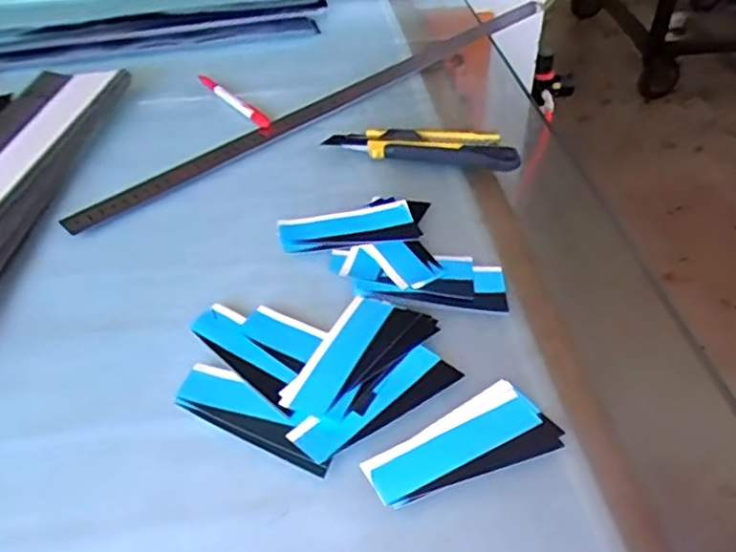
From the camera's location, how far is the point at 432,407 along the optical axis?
37.2cm

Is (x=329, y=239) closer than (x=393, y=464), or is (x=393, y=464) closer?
(x=393, y=464)

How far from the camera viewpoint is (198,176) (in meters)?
0.56

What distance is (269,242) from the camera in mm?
490

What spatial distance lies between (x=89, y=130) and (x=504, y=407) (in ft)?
1.50

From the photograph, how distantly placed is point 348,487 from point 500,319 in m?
0.15

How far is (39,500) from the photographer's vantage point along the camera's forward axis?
347mm

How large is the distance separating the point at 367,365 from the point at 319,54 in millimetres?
660

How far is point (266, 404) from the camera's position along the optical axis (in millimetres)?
374

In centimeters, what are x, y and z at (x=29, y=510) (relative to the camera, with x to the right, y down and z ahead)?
(-17.8, 12.3, 34.4)

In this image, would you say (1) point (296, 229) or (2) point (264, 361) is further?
(1) point (296, 229)

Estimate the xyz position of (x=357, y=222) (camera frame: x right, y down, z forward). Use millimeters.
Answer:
(-8, -40, 497)

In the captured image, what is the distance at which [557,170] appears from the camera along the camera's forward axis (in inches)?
48.71

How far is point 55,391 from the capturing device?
401 millimetres

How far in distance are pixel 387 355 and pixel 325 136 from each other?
11.31 inches

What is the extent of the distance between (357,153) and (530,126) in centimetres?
70.6

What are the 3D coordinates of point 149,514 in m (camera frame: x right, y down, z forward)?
(-0.114, 0.125, 0.343)

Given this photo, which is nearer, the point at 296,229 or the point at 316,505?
the point at 316,505

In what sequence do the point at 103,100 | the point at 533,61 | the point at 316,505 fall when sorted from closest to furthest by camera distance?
the point at 316,505 → the point at 103,100 → the point at 533,61

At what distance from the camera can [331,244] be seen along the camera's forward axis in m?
0.48

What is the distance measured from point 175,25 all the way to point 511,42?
0.52 m

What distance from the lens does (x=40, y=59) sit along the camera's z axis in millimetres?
748

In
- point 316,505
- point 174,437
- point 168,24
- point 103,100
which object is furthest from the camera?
point 168,24
